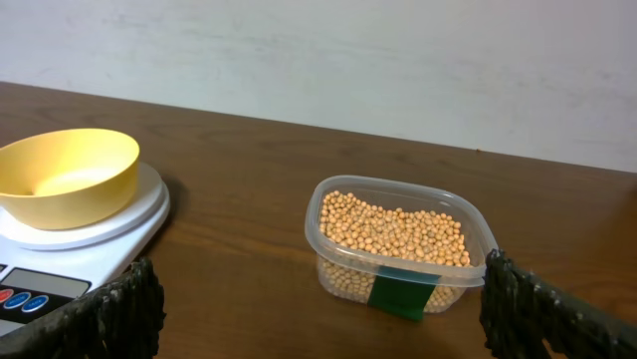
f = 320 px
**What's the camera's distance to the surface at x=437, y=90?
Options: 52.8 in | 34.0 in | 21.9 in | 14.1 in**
21.9 in

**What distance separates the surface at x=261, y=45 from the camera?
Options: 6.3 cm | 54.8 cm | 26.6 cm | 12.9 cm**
54.8 cm

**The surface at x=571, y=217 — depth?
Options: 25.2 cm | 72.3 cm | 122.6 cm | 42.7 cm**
42.7 cm

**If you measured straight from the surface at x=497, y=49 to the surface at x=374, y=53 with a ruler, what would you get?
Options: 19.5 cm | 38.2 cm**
19.5 cm

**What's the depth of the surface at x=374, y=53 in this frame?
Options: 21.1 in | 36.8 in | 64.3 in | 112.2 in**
21.1 in

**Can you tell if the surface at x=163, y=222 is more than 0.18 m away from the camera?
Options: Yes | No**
Yes

